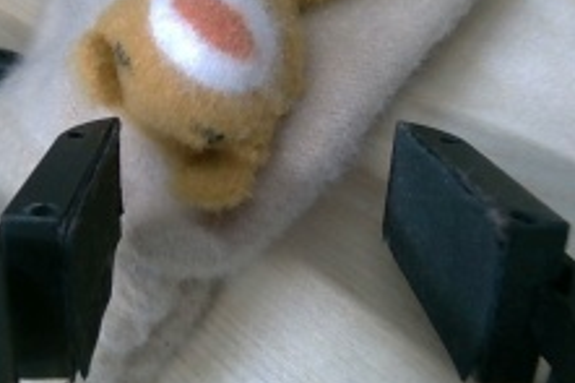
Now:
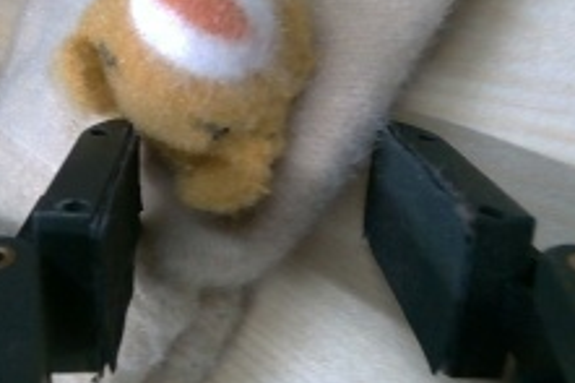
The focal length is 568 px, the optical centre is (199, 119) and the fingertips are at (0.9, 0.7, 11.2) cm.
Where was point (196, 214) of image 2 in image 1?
[184, 208]
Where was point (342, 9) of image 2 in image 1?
[334, 41]
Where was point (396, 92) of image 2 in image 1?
[372, 122]
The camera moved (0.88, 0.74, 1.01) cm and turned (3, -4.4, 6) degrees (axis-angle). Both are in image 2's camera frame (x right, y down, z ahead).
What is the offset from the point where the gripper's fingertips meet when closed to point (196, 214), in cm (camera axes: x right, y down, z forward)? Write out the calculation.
Same point in image 1: (184, 208)
Lens distortion: small
Corrected for the turn = (184, 208) rotated by (-3, 4.4, -6) degrees = (239, 238)
Shift in x = 239 − 196 = 43 px
Pixels from centre = 239 − 199 = 40 px
Depth = (focal length × move right − pixels from centre × move ahead) ÷ shift = (568 × 0.88 − 40 × 1.01) ÷ 43 = (499.84 − 40.4) ÷ 43 = 459.44 ÷ 43 = 10.7 cm
Right of the camera = (x − centre x) × depth ÷ focal length = (196 − 199) × 10.7 ÷ 568 = -0.1 cm
Down from the camera = (y − centre y) × depth ÷ focal length = (214 − 119) × 10.7 ÷ 568 = 1.8 cm
Offset = (right, down, depth) − fingertips = (-0.1, 1.8, 10.7) − (0.9, 0.7, 11.2) = (-1.0, 1.1, -0.5) cm
Between the fingers? yes
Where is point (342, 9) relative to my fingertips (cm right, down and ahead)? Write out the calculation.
Same point in image 1: (334, 41)
Lens distortion: small
Corrected for the turn = (334, 41) rotated by (-3, 4.4, -6) degrees = (372, 54)
Shift in y = 54 − 9 = 45 px
Pixels from centre = 54 − 119 = -65 px
Depth = (focal length × move down − pixels from centre × move ahead) ÷ shift = (568 × 0.74 − (-65) × 1.01) ÷ 45 = (420.32 − (-65.65)) ÷ 45 = 485.97 ÷ 45 = 10.8 cm
Right of the camera = (x − centre x) × depth ÷ focal length = (342 − 199) × 10.8 ÷ 568 = 2.7 cm
Down from the camera = (y − centre y) × depth ÷ focal length = (9 − 119) × 10.8 ÷ 568 = -2.1 cm
Offset = (right, down, depth) − fingertips = (2.7, -2.1, 10.8) − (0.9, 0.7, 11.2) = (1.8, -2.8, -0.4) cm
Between the fingers? no
